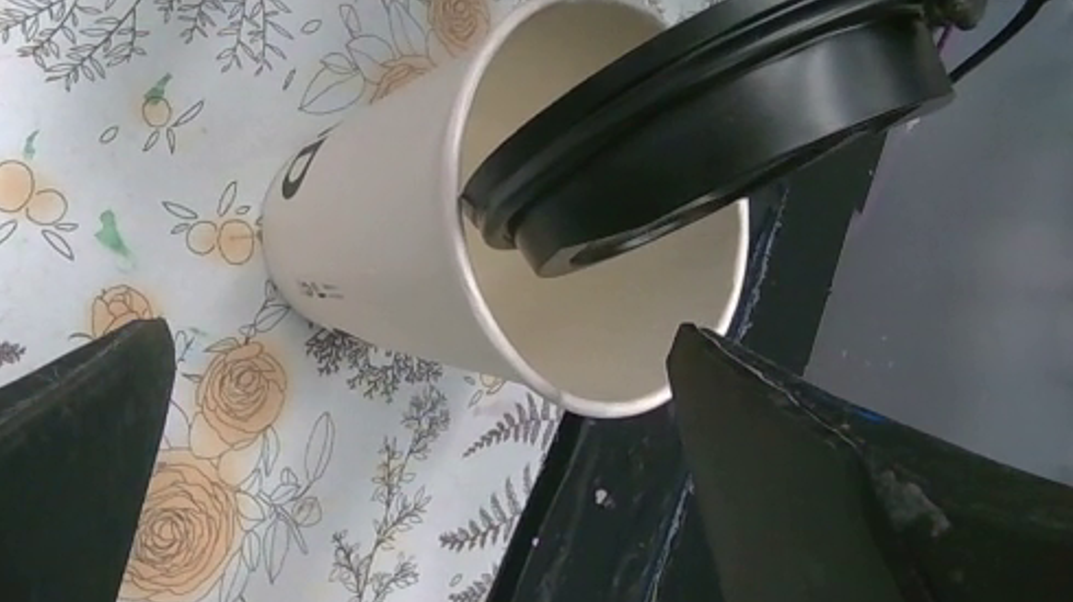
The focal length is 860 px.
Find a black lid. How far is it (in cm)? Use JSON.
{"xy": [820, 55], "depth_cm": 12.2}
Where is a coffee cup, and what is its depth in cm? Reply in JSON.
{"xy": [371, 248], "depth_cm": 18.2}
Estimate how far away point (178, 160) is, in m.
0.238
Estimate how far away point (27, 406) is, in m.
0.102
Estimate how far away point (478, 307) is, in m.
0.152
